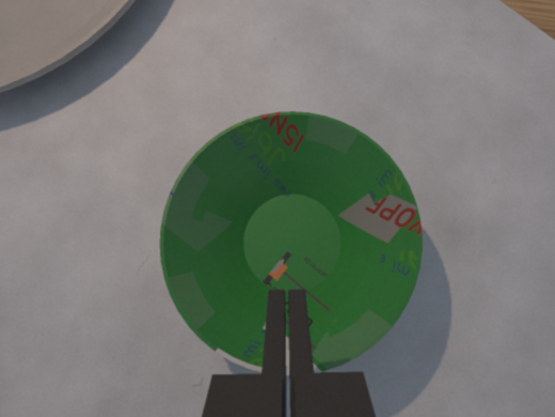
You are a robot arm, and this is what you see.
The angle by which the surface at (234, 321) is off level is 48 degrees.
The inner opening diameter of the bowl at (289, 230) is 114 millimeters.
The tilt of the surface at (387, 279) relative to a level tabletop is 48 degrees.
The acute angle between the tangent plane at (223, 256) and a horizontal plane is 48 degrees.
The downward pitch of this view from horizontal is 77 degrees.
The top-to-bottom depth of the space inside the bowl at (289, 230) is 35 millimeters.
